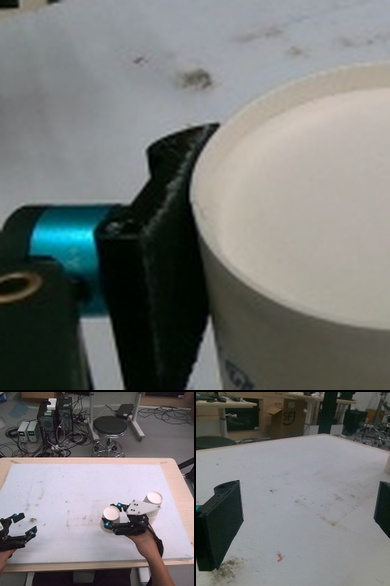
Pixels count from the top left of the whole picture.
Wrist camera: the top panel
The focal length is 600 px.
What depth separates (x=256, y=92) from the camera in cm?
39.0

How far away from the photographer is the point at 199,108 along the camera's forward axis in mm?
384

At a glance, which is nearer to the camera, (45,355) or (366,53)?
(45,355)

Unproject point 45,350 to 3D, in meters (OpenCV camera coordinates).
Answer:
(-0.014, 0.015, 0.063)

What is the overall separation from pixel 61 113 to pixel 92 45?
0.293 feet

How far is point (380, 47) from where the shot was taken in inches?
16.28

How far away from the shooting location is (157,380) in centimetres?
8.3

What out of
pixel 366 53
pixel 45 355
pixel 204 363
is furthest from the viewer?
pixel 366 53

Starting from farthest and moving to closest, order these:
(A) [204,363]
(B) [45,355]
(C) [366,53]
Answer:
(C) [366,53], (A) [204,363], (B) [45,355]

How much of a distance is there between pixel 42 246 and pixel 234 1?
17.73 inches

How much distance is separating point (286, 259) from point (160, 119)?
313 millimetres

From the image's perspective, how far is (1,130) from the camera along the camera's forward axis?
39.7 cm

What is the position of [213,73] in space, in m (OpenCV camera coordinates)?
(0.013, -0.083, 0.415)

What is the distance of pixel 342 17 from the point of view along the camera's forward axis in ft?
1.501

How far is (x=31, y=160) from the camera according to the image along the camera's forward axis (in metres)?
0.368

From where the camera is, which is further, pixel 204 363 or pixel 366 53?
pixel 366 53

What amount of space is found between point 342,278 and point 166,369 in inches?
1.10

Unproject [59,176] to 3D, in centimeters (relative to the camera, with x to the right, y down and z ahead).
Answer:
(-7.1, -1.0, 35.2)

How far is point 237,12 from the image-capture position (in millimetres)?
482

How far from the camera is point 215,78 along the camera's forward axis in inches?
16.17

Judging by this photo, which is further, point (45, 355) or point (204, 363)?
point (204, 363)
